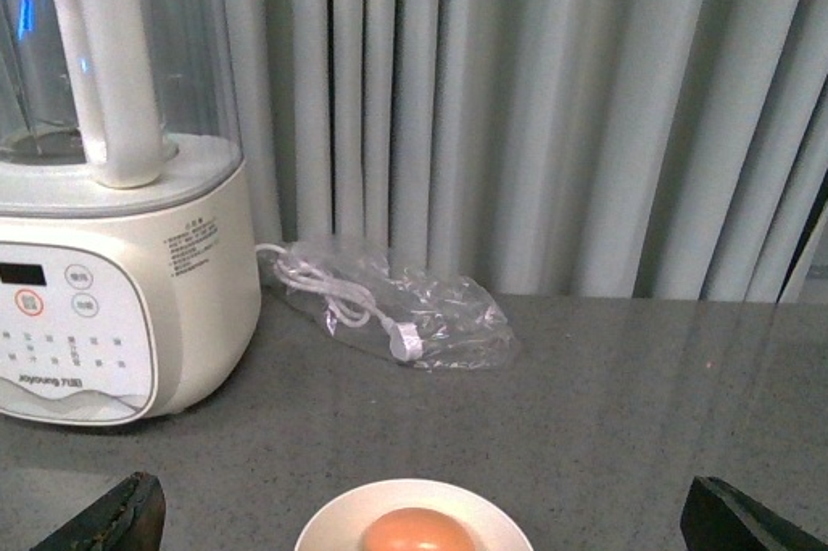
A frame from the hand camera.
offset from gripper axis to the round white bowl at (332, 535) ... 2.3 cm to the left / 18.3 cm down.
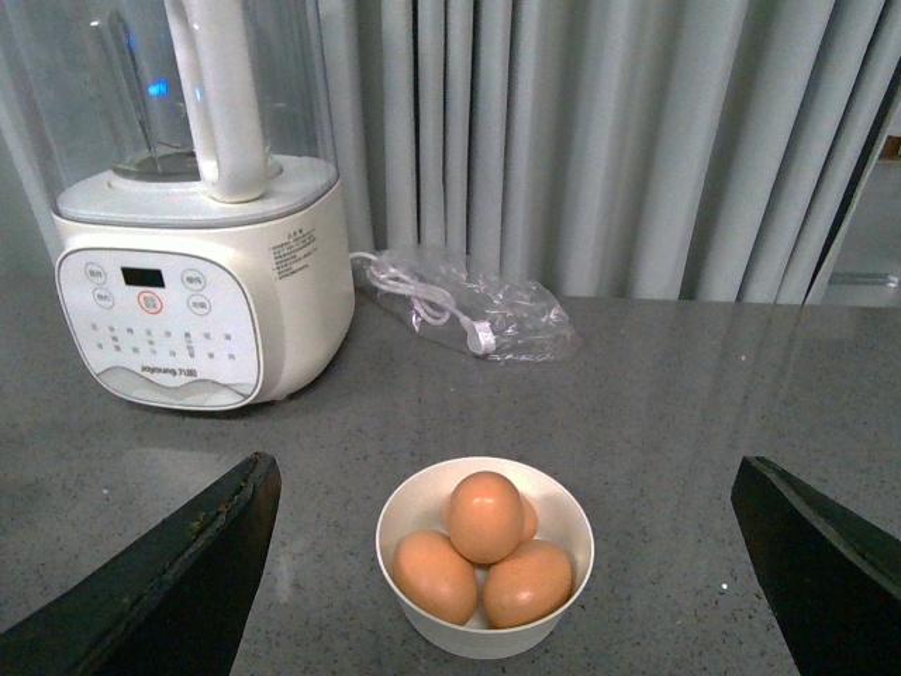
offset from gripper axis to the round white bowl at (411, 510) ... 3.2 cm to the left / 18.5 cm down.
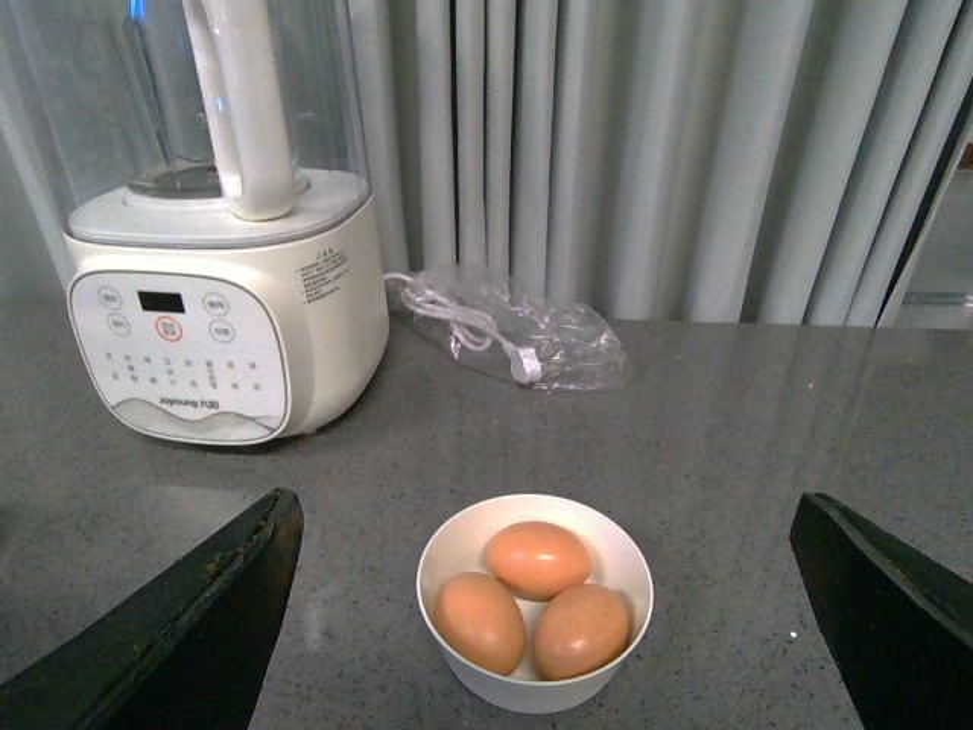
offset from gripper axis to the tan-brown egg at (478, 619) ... 1.3 cm to the left / 17.6 cm down.
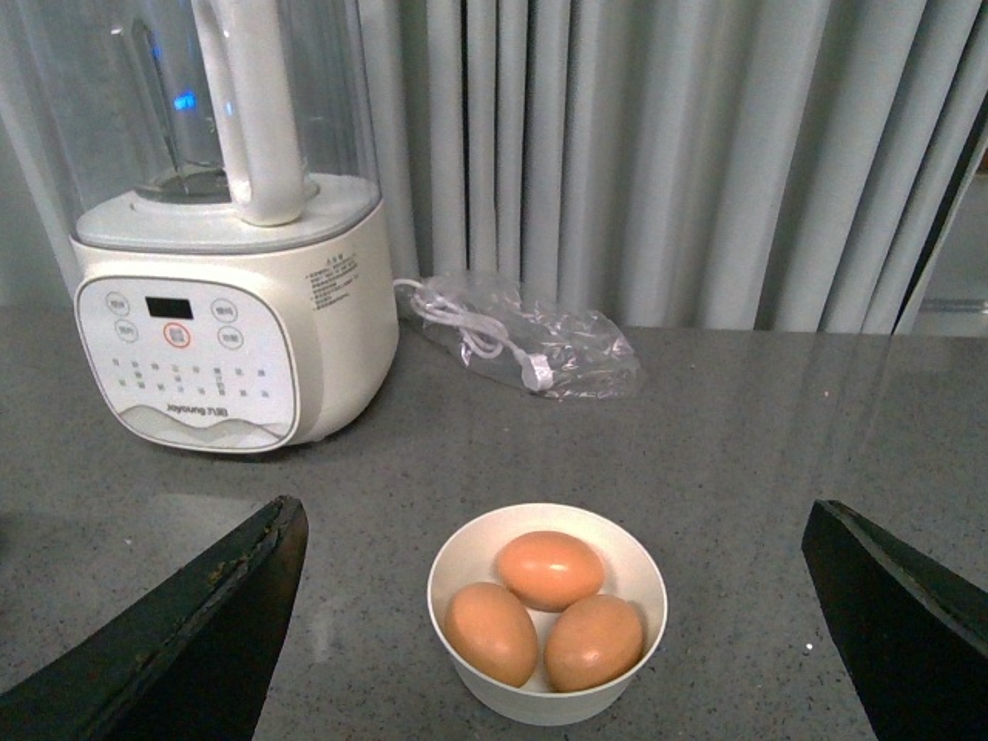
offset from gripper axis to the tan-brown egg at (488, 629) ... 1.1 cm to the left / 17.7 cm down.
